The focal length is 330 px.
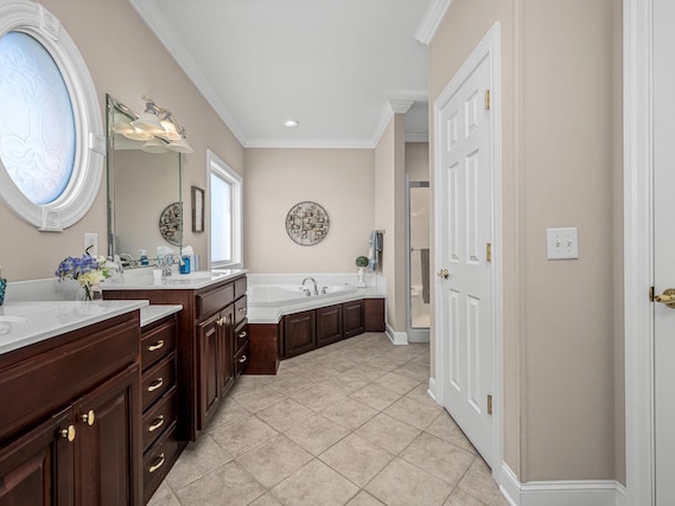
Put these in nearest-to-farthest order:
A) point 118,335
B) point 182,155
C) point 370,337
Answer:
point 118,335
point 182,155
point 370,337

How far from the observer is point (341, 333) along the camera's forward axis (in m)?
4.00

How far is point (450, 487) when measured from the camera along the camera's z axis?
4.99ft

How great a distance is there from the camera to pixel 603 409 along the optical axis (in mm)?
1374

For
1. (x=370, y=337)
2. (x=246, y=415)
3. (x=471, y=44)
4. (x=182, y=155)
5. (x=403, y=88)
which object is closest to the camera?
(x=471, y=44)

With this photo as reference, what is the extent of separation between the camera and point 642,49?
3.92 ft

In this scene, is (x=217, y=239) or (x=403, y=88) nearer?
(x=403, y=88)

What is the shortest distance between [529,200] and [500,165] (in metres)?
0.23

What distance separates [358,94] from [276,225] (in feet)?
7.16

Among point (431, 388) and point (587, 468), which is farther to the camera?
point (431, 388)

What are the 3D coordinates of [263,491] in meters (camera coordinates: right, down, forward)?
(-0.33, 1.08, 1.50)

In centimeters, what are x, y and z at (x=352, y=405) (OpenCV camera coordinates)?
(11, 107, 232)

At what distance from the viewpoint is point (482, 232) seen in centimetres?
168

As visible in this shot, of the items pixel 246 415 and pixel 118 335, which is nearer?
pixel 118 335

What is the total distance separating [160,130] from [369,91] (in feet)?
7.11

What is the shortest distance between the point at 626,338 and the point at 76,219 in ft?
7.88

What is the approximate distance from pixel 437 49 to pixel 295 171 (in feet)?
9.42

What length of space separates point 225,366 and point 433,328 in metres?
1.48

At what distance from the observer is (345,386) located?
265 cm

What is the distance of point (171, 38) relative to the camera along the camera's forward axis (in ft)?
8.01

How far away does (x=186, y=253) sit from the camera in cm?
256

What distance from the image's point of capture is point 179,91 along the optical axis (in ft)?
8.88

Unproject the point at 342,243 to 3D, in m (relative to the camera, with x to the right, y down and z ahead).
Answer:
(0.07, -0.14, 4.90)
